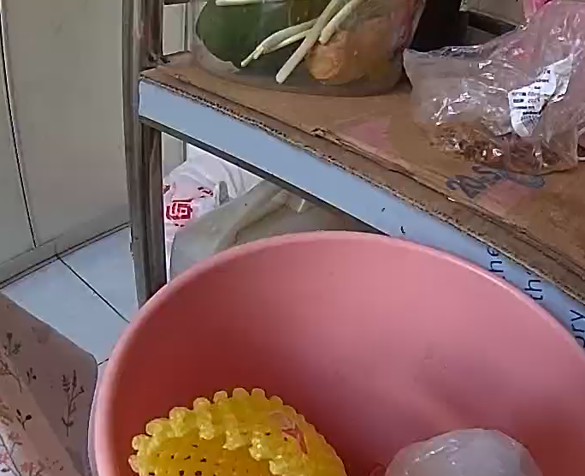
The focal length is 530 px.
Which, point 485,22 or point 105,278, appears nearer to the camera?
point 485,22

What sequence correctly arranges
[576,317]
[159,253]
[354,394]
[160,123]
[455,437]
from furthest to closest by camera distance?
1. [159,253]
2. [160,123]
3. [354,394]
4. [576,317]
5. [455,437]

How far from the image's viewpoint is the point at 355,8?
364 mm

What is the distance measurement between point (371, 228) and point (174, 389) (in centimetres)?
17.0

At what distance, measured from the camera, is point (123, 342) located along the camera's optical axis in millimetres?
200

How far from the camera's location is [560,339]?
9.21 inches

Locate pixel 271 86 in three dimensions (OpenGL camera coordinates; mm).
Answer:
(-16, 119, -400)

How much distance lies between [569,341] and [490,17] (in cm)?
48.8

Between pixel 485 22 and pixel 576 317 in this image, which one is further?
pixel 485 22

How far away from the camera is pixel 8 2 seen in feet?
2.326

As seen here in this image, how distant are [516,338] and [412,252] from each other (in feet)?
0.236

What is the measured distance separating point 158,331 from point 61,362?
0.125 m

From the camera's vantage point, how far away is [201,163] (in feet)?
3.116

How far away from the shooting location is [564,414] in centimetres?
22.5

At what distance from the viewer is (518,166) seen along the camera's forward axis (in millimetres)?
314

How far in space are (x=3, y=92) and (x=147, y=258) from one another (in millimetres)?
478

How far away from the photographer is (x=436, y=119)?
0.298 m

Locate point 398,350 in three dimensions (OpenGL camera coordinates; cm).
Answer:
(6.3, -6.6, -30.6)

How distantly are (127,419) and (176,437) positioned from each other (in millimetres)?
66

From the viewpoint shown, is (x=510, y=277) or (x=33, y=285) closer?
(x=510, y=277)

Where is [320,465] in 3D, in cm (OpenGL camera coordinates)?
(0.8, -6.2, -13.6)

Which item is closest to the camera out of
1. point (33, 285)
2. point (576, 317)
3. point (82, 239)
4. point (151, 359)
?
point (151, 359)

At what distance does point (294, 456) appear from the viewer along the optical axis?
0.132 m
